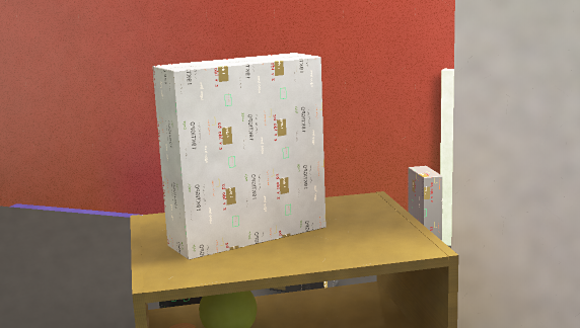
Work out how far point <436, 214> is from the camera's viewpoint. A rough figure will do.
Around 1.50 meters
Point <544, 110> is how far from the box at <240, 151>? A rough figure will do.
Around 0.37 meters
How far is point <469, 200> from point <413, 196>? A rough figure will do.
Around 0.55 meters
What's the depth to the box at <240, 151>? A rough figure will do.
Around 0.86 meters
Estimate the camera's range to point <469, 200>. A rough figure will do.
Around 1.00 meters
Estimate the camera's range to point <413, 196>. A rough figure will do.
Around 1.55 meters
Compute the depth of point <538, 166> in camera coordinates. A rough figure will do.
Around 0.96 meters
